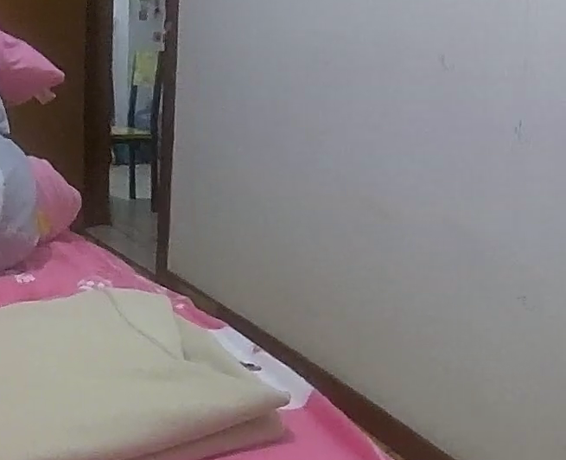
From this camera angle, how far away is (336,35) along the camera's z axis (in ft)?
4.883

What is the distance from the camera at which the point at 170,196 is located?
7.188 ft

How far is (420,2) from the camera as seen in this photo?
1.284 metres

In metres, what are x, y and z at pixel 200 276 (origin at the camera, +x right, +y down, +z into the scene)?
(-0.270, 0.150, 2.080)

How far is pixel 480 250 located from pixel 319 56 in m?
0.618

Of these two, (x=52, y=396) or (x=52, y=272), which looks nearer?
(x=52, y=396)

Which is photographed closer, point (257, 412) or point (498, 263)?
point (257, 412)

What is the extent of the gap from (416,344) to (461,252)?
0.236m

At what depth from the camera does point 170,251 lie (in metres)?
2.225

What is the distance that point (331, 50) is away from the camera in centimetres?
150.7

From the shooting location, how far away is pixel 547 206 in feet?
3.637

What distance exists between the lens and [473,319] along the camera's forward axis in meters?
1.253

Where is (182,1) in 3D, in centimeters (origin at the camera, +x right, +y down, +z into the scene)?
(-28.7, -75.3, 200.0)

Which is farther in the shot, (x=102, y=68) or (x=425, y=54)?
(x=102, y=68)

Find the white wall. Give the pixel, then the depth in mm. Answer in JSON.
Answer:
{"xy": [515, 114], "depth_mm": 1144}

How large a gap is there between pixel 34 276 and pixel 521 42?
3.072 ft

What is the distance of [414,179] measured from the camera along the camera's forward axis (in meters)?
1.351

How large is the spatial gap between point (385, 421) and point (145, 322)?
1.017 meters
